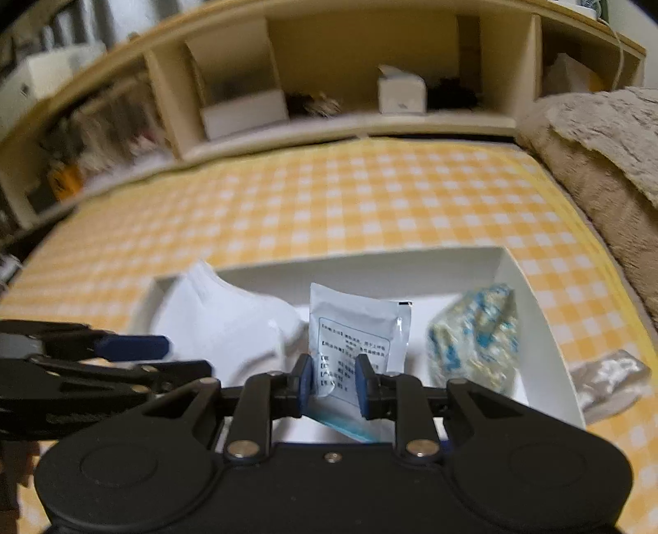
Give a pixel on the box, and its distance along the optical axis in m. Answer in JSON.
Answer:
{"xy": [514, 267], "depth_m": 0.208}

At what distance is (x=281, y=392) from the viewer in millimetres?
92

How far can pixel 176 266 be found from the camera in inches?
13.06

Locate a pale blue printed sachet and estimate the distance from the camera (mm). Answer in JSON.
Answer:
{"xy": [357, 335], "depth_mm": 137}

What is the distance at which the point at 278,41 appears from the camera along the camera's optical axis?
1.734 feet

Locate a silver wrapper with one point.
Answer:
[609,380]

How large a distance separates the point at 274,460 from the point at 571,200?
481mm

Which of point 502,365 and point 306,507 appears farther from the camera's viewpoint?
point 502,365

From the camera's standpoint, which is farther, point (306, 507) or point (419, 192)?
point (419, 192)

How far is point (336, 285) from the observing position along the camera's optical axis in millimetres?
254

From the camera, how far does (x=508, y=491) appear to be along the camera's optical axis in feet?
0.12

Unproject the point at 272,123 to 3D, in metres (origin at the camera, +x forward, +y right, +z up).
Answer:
(0.567, -0.132, 0.339)

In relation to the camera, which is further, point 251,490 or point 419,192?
point 419,192

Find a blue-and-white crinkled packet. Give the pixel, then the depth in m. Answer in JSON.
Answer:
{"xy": [477, 343], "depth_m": 0.162}

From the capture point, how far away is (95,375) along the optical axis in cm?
10.3

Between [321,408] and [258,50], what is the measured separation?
0.68 meters

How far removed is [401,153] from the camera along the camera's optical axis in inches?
17.19

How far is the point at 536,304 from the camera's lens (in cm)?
17.9

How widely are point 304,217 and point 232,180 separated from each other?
17.6 cm

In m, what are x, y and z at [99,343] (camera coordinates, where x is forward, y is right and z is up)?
(0.156, -0.157, -0.039)

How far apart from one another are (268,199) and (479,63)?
2.137 feet
